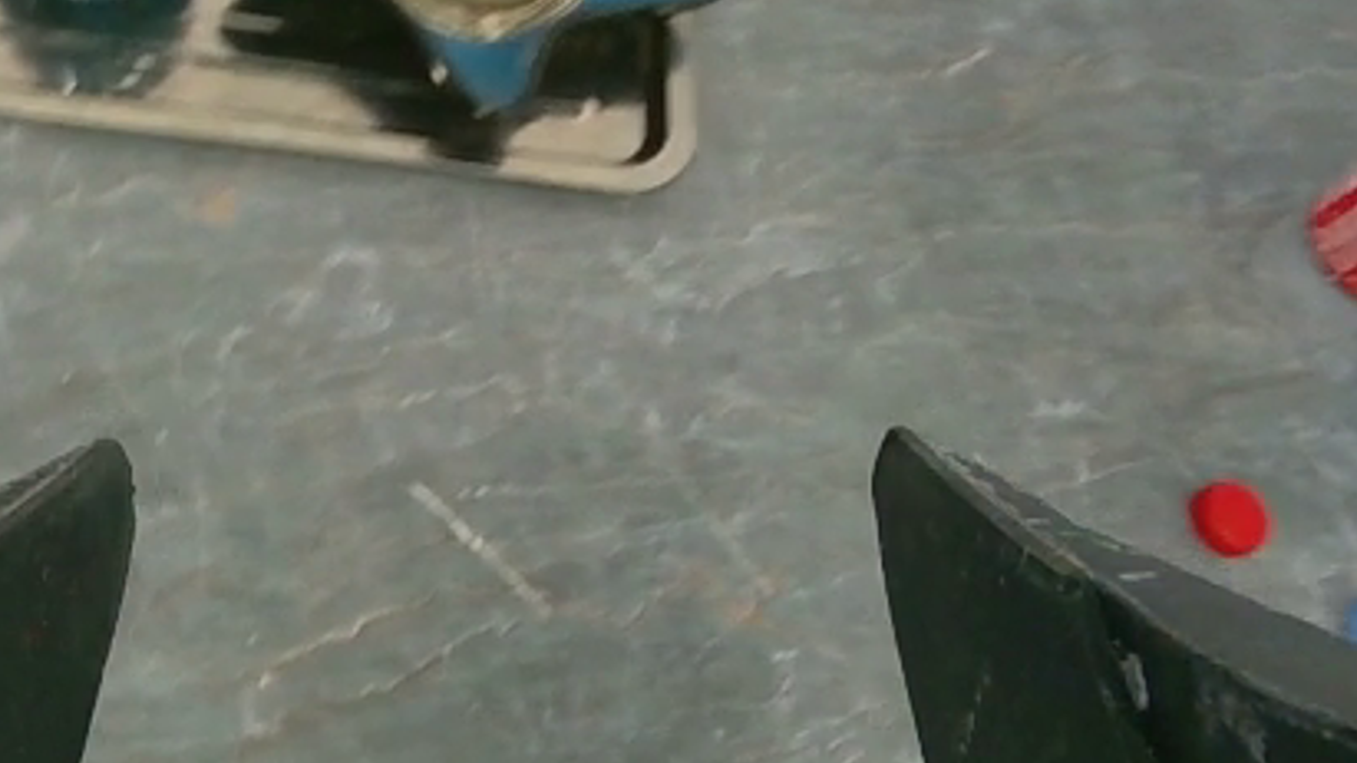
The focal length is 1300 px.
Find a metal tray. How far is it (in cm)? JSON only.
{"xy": [252, 51], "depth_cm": 54.0}
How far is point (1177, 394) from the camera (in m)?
0.58
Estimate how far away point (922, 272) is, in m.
0.58
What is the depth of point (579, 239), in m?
0.54
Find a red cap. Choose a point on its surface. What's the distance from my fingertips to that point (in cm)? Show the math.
Where the fingertips would meet: at (503, 473), depth ≈ 14.9 cm
Red cap: at (1229, 513), depth ≈ 55.0 cm
Forward = object depth - fingertip depth = 55.0 - 14.9 = 40.1 cm
Right of the fingertips ≈ 30.6 cm
Down from the fingertips ≈ 6.8 cm
Total distance = sqrt(forward^2 + right^2 + down^2) = sqrt(40.1^2 + 30.6^2 + 6.8^2) = 50.9 cm
